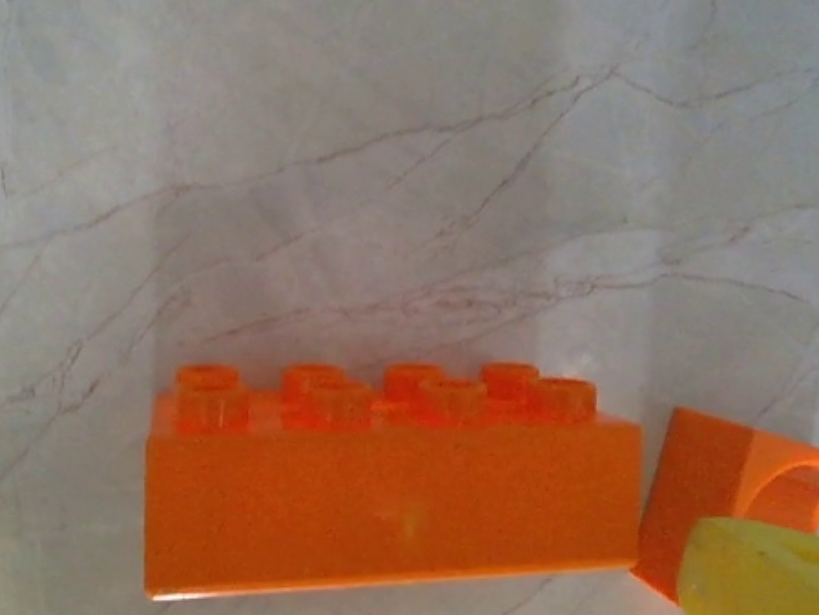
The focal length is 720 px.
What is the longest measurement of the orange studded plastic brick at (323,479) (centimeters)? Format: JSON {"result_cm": 6.2}
